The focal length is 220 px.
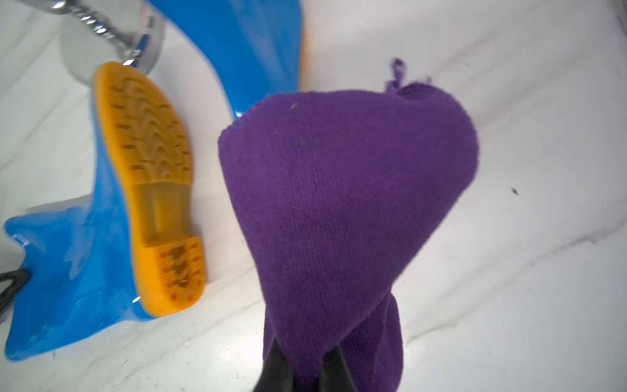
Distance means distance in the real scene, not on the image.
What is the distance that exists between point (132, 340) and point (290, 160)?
33.6cm

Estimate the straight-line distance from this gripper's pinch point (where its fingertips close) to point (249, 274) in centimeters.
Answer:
16.4

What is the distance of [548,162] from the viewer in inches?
7.67

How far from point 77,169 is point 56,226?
0.076m

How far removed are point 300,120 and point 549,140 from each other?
254 mm

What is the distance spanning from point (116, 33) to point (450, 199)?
1.339 ft

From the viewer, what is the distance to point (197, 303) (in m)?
0.253

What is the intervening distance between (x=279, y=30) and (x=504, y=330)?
1.013 ft

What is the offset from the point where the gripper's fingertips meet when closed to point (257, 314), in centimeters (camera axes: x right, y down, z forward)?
(-5.3, 7.0, 14.3)

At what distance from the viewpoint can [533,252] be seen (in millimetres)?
191

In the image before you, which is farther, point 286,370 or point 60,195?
point 60,195

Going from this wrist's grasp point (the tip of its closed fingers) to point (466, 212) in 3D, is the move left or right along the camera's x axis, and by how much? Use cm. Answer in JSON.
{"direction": "right", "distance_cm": 15.0}

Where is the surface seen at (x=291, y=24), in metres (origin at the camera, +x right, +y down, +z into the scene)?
(-0.013, -0.146, 0.201)

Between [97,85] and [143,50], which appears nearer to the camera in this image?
[97,85]

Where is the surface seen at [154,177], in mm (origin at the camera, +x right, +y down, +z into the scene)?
(-147, -16, 214)

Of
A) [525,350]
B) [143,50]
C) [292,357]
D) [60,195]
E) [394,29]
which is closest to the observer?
[292,357]

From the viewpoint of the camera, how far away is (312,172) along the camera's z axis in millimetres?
68

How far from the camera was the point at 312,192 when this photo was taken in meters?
0.067

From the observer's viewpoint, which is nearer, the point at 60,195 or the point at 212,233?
the point at 212,233

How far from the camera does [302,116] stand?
0.072 meters

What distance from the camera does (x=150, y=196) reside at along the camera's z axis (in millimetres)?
210

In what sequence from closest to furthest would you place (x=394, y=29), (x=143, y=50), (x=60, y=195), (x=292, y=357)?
(x=292, y=357) → (x=394, y=29) → (x=143, y=50) → (x=60, y=195)

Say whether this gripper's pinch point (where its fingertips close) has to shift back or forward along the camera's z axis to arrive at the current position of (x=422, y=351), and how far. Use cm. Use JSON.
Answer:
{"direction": "forward", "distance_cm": 10.6}

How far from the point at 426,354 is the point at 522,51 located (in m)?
0.278

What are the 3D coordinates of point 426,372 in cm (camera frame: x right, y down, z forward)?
(11.1, 15.0, 19.9)

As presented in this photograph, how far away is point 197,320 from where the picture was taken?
0.826 feet

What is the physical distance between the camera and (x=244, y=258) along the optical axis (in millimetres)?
246
